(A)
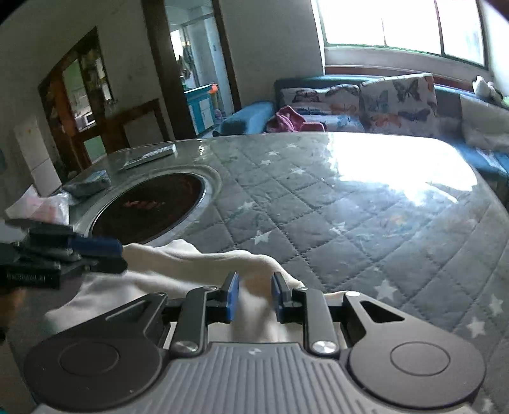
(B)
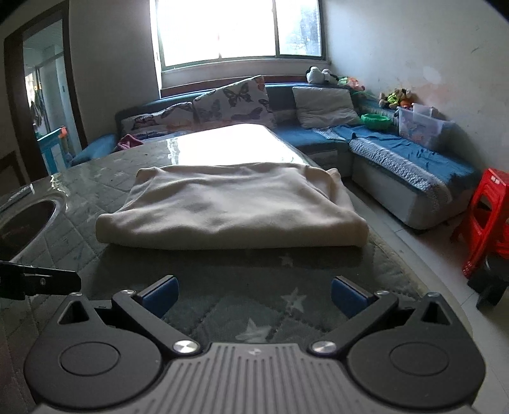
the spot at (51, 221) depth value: 0.3 meters
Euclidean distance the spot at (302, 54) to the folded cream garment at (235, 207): 3.1 meters
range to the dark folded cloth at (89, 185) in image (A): 0.5 meters
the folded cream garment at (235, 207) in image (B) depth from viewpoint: 0.2 meters
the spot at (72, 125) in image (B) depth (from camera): 3.0 meters
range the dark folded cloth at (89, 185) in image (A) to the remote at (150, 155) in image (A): 0.2 meters
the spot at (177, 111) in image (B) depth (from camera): 1.7 meters
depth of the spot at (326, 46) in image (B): 2.4 meters
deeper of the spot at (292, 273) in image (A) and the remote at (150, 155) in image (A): The remote at (150, 155) in image (A)
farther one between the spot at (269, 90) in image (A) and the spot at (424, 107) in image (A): The spot at (269, 90) in image (A)
